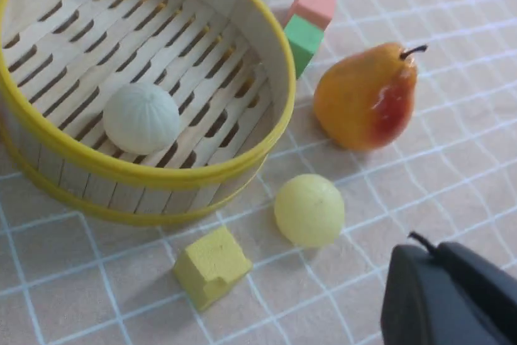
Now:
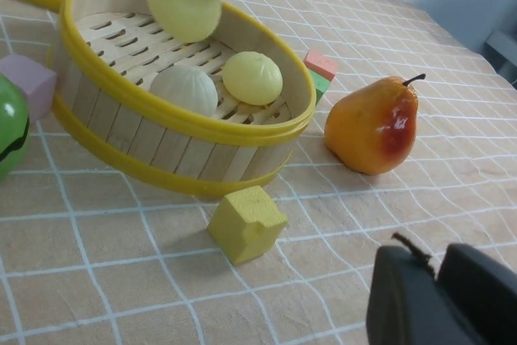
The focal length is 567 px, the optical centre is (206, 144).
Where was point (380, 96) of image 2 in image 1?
[373, 74]
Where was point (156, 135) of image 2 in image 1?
[108, 186]
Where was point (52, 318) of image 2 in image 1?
out of view
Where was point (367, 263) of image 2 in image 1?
[344, 280]
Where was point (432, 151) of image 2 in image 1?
[440, 93]
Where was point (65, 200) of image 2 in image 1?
[18, 268]
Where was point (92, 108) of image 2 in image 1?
[38, 155]
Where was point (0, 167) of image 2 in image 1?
out of view
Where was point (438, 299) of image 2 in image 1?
on the gripper
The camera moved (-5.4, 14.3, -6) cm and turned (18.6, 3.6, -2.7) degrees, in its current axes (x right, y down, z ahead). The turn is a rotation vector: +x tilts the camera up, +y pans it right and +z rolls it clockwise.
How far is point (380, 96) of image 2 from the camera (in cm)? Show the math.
Same point in image 1: (373, 74)
Lens distortion: small
Without the rotation = (373, 74) rotated by (-18.6, -3.6, 2.7) degrees = (336, 267)
Disparity in y = 267 - 96 = 171 px
Pixels from centre = 267 - 144 = 123 px
Depth = (focal length × move down - pixels from centre × move ahead) / disparity = (567 × 14.3 - 123 × (-6)) / 171 = (8108.1 - (-738)) / 171 = 8846.1 / 171 = 51.7 cm
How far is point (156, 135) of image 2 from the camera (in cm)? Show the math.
Same point in image 1: (108, 186)
Lens distortion: small
Without the rotation = (108, 186) rotated by (-18.6, -3.6, 2.7) degrees = (54, 379)
Disparity in y = 379 - 135 = 244 px
Pixels from centre = 379 - 144 = 235 px
Depth = (focal length × move down - pixels from centre × move ahead) / disparity = (567 × 14.3 - 235 × (-6)) / 244 = (8108.1 - (-1410)) / 244 = 9518.1 / 244 = 39.0 cm
